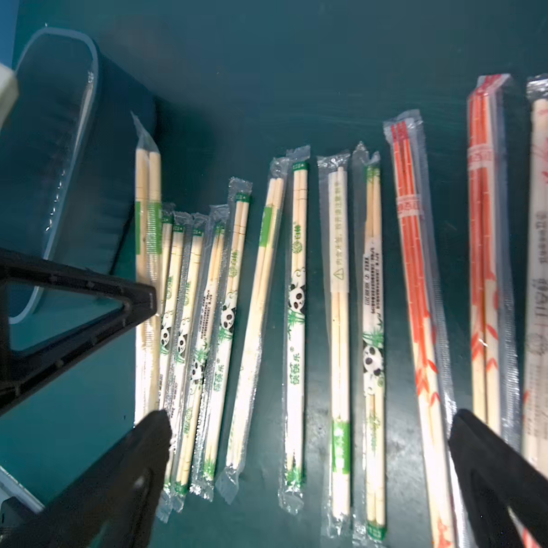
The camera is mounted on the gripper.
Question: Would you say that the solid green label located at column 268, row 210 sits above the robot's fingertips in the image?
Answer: yes

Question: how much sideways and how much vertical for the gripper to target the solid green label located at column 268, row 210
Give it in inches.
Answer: 1.1 left, 0.8 up

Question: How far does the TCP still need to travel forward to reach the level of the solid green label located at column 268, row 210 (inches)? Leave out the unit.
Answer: 6.2

